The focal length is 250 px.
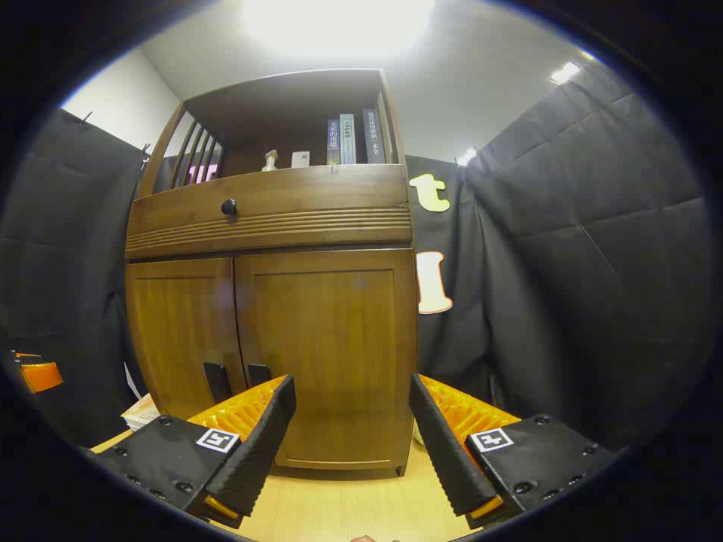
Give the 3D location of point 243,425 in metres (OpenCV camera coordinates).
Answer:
(-0.051, 0.076, 0.076)

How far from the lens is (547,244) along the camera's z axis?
2.252ft

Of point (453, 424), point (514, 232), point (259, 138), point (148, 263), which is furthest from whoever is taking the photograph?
point (514, 232)

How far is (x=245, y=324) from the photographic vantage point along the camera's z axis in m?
0.332

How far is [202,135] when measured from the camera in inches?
21.56

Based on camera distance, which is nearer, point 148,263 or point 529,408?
point 148,263

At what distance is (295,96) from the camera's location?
48.5 cm

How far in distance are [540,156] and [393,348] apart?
911mm

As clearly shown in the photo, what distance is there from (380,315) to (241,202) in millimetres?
296

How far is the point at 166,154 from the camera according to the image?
75.0cm

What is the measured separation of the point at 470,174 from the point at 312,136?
2.814ft

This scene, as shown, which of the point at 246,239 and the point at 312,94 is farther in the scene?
the point at 312,94

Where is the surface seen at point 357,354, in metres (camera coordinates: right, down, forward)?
(-0.005, 0.142, 0.342)

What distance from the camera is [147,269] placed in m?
0.318

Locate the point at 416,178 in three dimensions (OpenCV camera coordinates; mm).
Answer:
(295, -554, 1179)

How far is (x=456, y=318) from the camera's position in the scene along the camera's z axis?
1.002 meters

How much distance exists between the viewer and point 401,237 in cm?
35.2

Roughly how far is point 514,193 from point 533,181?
0.124 metres

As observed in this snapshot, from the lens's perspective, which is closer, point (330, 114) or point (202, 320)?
point (202, 320)

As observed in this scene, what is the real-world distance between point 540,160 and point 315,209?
859 mm

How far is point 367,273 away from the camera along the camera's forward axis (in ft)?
1.139

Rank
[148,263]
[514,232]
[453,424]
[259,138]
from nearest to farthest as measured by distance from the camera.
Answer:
[453,424] → [148,263] → [259,138] → [514,232]

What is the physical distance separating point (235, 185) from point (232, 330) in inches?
10.64
